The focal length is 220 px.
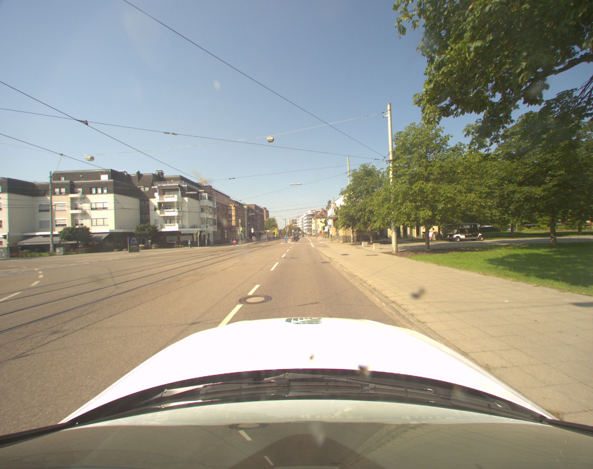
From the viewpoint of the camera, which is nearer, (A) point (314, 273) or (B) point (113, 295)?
(B) point (113, 295)

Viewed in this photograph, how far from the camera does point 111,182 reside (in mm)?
39186

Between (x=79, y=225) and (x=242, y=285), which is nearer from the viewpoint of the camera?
(x=242, y=285)

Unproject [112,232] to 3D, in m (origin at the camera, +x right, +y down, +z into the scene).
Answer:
(-32.89, -0.06, 38.70)

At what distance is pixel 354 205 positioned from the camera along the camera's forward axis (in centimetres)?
2569

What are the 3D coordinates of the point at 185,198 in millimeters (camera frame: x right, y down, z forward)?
(-23333, -6918, 44838)

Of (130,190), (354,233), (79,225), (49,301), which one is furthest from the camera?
(130,190)

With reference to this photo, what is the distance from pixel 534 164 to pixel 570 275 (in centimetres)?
1500

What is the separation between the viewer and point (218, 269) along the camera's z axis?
11.2 metres

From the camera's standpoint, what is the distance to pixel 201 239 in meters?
50.0

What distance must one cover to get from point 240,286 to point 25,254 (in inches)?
1761

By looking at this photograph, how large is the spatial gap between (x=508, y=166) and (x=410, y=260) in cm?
1194

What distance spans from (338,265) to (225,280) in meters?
5.18

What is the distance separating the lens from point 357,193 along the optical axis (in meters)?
28.3

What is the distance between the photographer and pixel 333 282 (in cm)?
717

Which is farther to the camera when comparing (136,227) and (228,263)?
(136,227)

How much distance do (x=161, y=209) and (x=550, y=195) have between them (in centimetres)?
5275

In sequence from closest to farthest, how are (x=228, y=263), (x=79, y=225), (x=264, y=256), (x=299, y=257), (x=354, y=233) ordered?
(x=228, y=263) < (x=299, y=257) < (x=264, y=256) < (x=354, y=233) < (x=79, y=225)

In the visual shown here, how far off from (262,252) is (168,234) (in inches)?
1324

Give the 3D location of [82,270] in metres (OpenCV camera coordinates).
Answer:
(-13.07, 2.22, 13.28)

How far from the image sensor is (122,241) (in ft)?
147

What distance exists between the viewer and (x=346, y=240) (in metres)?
32.6

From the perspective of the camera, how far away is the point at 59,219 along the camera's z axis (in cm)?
3857
